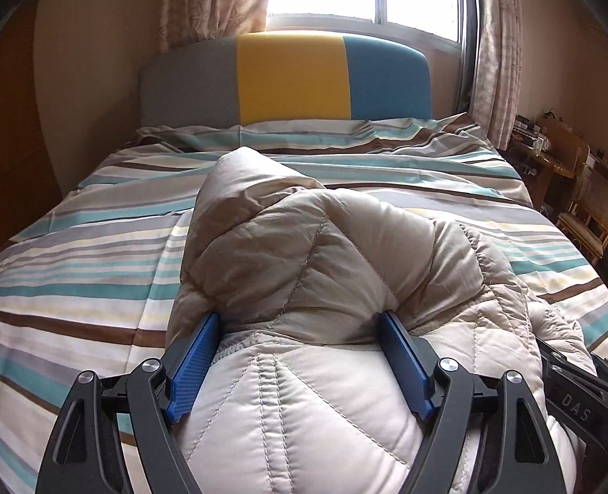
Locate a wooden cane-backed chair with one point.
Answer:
(597, 208)

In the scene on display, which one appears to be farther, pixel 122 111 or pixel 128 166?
pixel 122 111

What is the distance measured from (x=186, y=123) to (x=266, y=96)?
0.926ft

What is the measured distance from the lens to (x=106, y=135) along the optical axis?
3.004 ft

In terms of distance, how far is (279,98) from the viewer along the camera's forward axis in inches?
28.40

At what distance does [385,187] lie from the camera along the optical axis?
0.33 metres

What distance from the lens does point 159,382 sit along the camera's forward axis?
60 millimetres

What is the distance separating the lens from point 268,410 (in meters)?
0.06

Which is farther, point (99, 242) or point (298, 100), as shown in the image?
point (298, 100)

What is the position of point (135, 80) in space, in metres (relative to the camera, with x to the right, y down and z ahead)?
(-0.783, -0.785, 0.782)

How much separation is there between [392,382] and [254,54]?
0.91 meters

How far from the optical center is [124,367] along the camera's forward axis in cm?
14.1

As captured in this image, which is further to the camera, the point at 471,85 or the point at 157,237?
the point at 471,85

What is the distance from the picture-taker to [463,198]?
1.075ft

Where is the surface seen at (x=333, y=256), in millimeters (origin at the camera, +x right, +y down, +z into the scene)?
(12, 4, 104)

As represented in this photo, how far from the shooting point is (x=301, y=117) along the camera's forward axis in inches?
29.98

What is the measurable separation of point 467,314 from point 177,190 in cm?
48.5

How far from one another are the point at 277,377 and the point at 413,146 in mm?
815
